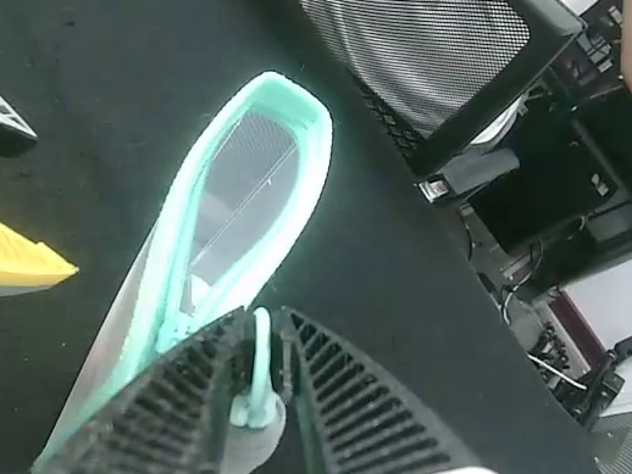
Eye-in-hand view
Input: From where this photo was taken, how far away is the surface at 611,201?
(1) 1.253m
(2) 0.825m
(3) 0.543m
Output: (1) 1.253m
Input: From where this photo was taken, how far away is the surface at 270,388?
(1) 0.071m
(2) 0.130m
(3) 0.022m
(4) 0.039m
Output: (2) 0.130m
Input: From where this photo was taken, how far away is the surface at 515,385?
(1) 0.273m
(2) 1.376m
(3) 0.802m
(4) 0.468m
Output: (4) 0.468m
